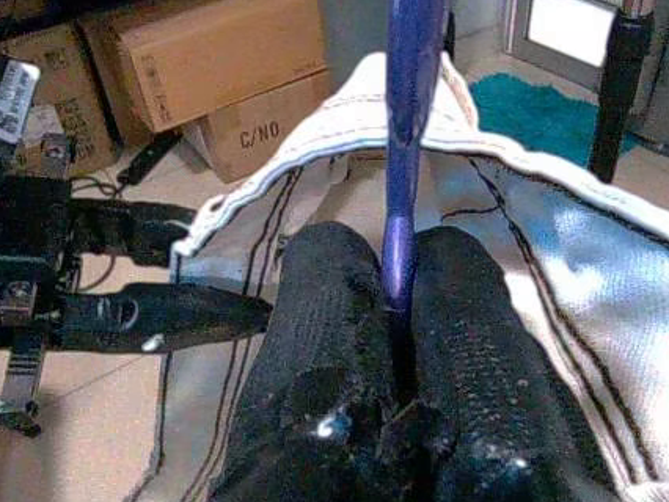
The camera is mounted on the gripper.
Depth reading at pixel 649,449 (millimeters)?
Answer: 96 millimeters
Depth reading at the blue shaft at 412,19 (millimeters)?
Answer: 70 millimeters
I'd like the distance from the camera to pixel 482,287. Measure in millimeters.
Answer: 76 millimeters
